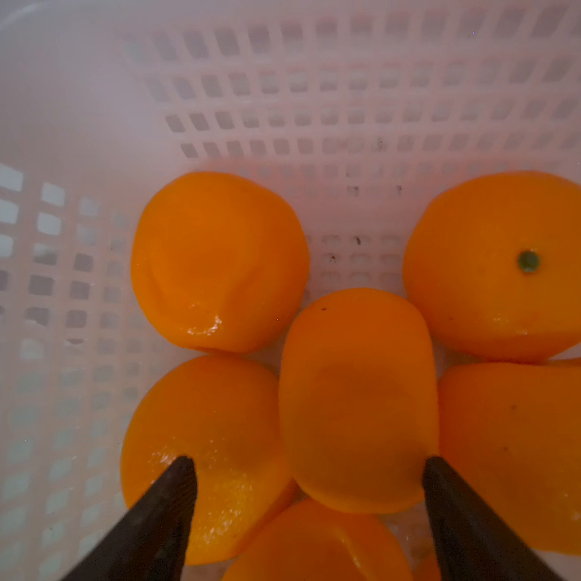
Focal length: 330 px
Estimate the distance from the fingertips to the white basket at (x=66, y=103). About 143 mm.
